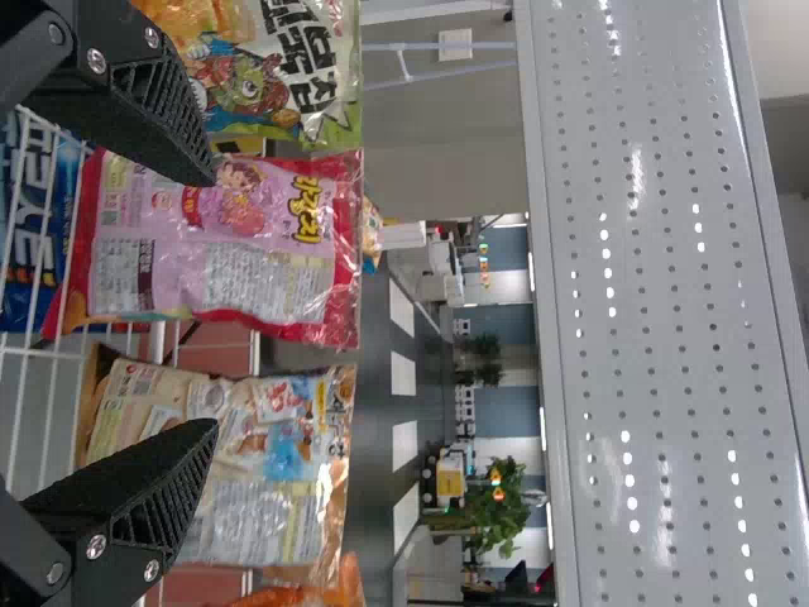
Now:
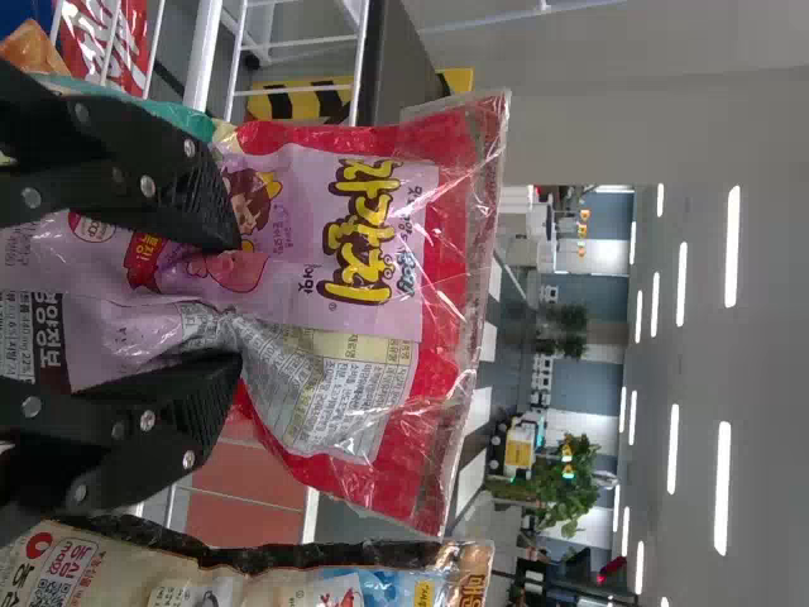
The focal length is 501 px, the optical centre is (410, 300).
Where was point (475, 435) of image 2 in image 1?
[406, 469]
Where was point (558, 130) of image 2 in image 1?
[437, 174]
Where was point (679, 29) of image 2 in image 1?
[516, 92]
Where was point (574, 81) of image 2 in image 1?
[443, 133]
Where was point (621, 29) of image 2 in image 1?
[473, 93]
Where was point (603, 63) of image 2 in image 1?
[464, 119]
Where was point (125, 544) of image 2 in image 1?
[172, 369]
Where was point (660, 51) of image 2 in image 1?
[505, 108]
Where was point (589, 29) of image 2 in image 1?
[449, 93]
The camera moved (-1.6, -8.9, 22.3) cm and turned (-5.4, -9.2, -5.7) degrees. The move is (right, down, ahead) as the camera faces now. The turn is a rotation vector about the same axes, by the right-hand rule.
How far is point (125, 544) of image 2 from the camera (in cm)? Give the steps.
Same point in image 1: (172, 369)
Lens distortion: small
Without the rotation = (172, 369) rotated by (5.4, 9.2, 5.7) degrees = (262, 300)
Disparity in y = 300 - 544 = -244 px
Pixels from centre = 300 - 300 = 0 px
Depth = (focal length * move down - pixels from centre * move ahead) / disparity = (501 * (-8.9) - 0 * 22.3) / (-244) = (-4458.9 - 0) / (-244) = -4458.9 / (-244) = 18.3 cm
